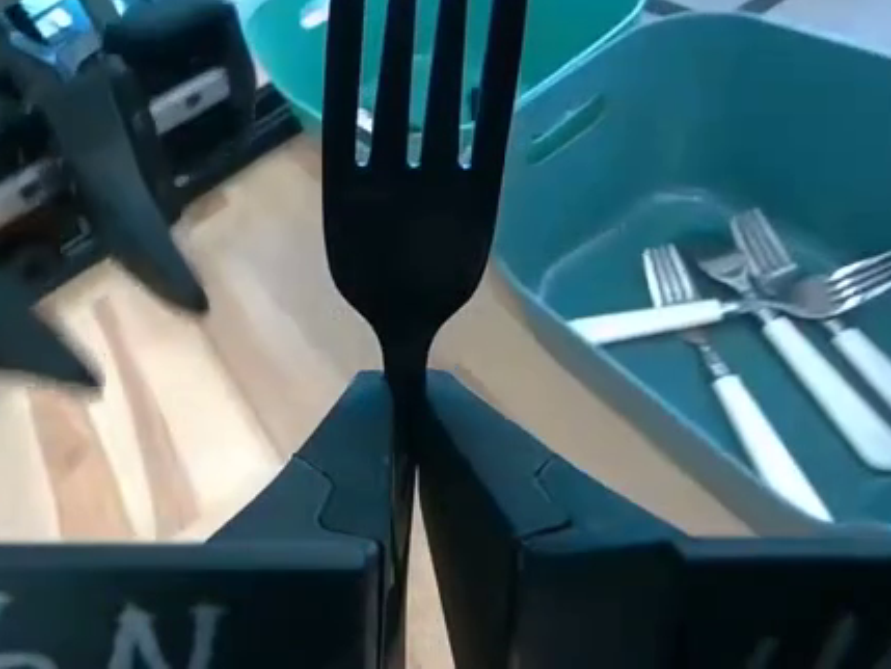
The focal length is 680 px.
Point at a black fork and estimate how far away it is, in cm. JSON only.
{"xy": [408, 215], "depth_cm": 9.8}
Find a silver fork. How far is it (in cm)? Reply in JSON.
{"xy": [671, 283], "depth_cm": 38.8}
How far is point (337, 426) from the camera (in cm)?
8.3
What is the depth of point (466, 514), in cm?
7.7
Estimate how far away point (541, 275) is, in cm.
41.4
